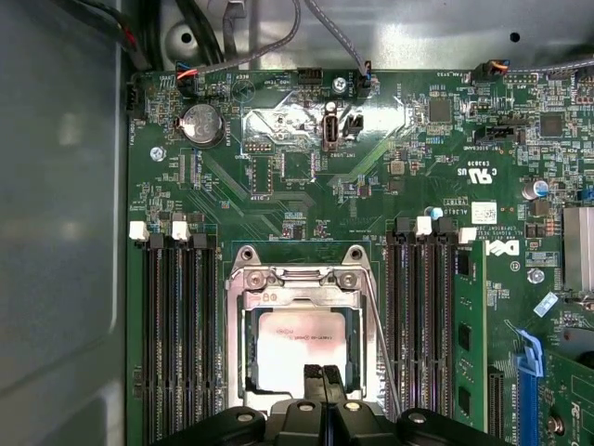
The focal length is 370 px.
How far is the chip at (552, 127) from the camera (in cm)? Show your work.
Real size ~ 1.2 cm
Edges: (552, 113), (552, 137)
Size in pixels = 137 - 113 = 24 px
Depth = focal length * real size / size in pixels = 370 * 1.2 / 24 = 18.5 cm
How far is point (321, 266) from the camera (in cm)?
18.3
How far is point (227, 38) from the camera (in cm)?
20.6
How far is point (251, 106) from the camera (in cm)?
19.0
